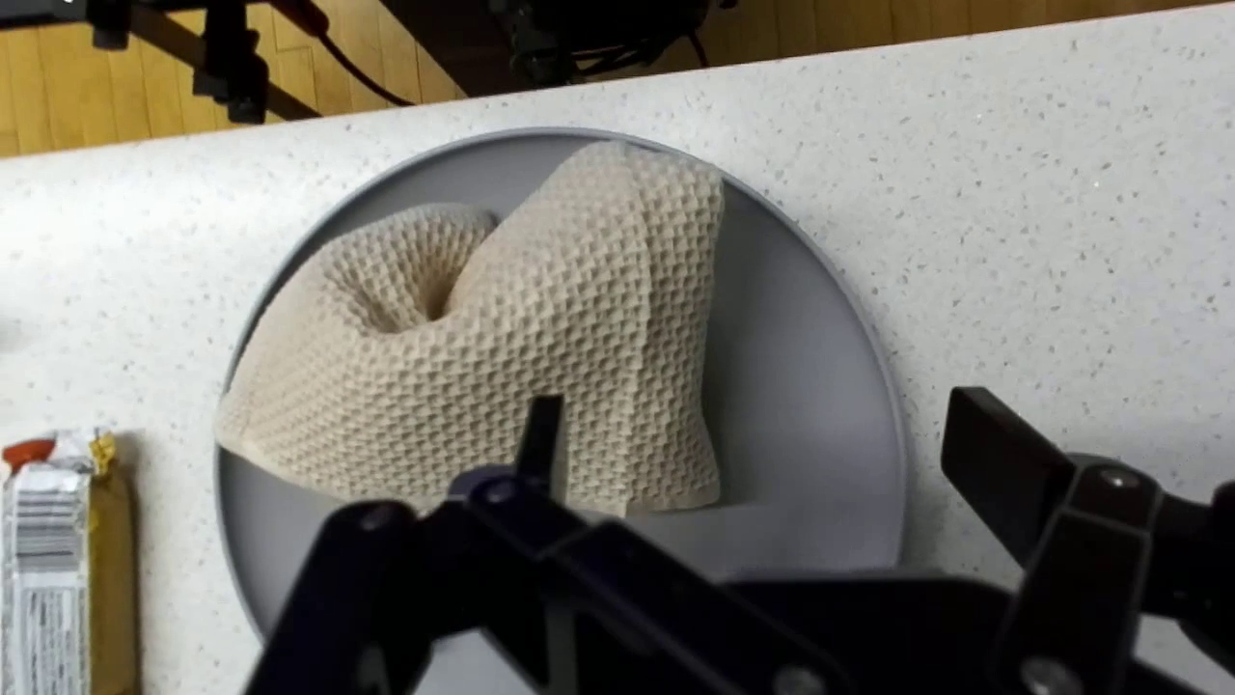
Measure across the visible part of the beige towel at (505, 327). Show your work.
Actual span: about 15.7 cm
Edges: (258, 324), (705, 330)
Span in pixels = sqrt((705 - 258)^2 + (330 - 324)^2) = 447 px
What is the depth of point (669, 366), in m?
0.234
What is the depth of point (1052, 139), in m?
0.278
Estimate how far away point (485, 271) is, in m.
0.234
